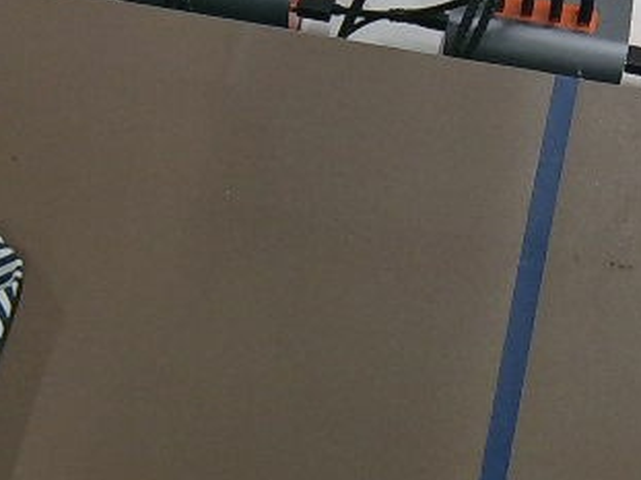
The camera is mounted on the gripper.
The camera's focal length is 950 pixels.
Input: distance camera pixel <580, 169>
Options: 62.5 centimeters | 23.4 centimeters | 38.2 centimeters
Output: 38.2 centimeters
Input: Give me the range from the camera to pixel <277, 13>.
Options: 50.2 centimeters | 26.5 centimeters
Output: 50.2 centimeters
Input: Depth estimate for pixel <576, 104>, please.
Options: 39.1 centimeters | 80.4 centimeters
Output: 39.1 centimeters
Input: Estimate the distance from the camera to pixel <514, 71>.
Options: 18.8 centimeters | 39.8 centimeters
Output: 39.8 centimeters
